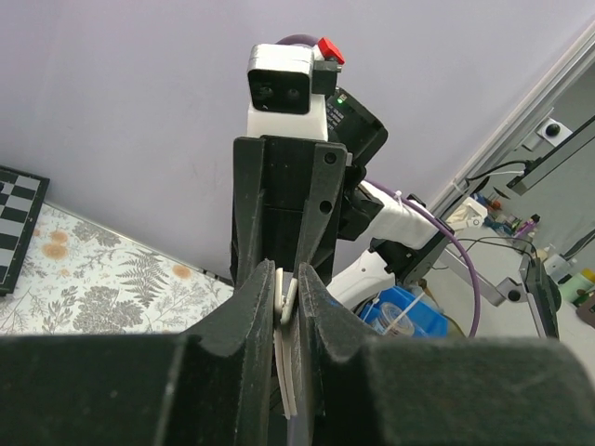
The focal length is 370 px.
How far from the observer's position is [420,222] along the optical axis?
51.0cm

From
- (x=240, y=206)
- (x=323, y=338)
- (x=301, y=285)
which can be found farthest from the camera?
(x=240, y=206)

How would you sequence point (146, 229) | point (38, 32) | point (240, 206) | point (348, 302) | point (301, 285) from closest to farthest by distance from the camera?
point (301, 285)
point (240, 206)
point (348, 302)
point (38, 32)
point (146, 229)

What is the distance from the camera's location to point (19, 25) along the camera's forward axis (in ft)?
2.01

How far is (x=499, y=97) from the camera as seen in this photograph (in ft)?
2.30

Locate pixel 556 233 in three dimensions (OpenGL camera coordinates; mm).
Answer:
(1974, -54, -2673)

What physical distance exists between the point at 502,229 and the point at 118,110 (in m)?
3.09

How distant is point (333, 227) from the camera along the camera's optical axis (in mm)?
254

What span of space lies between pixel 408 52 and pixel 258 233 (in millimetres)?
580

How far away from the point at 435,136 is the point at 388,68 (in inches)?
6.76

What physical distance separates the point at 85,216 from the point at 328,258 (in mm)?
702

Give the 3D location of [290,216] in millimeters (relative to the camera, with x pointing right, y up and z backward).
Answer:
(0, 7, -263)

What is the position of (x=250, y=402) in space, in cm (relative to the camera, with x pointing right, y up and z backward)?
(-0.7, -3.1, -6.3)

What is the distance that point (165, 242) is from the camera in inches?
32.69

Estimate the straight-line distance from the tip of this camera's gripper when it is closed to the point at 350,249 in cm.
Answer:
76.1

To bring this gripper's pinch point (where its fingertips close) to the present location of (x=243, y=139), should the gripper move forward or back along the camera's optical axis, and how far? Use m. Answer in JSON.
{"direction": "forward", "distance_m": 0.095}

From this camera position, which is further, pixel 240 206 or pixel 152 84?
pixel 152 84

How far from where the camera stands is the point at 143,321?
631 mm

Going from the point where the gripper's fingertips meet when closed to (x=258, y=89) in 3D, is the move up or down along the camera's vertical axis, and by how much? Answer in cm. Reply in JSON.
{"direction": "up", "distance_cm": 10.9}

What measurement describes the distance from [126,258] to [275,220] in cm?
56.3

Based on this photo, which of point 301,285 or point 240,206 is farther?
point 240,206

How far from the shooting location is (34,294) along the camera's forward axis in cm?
55.8

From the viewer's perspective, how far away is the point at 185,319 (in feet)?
2.25

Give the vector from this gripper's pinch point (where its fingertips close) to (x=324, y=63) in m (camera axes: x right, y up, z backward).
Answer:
(0.023, 0.121, -0.081)

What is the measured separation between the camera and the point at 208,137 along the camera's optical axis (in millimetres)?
717

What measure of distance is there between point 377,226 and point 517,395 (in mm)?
435

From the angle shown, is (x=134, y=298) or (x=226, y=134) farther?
(x=226, y=134)
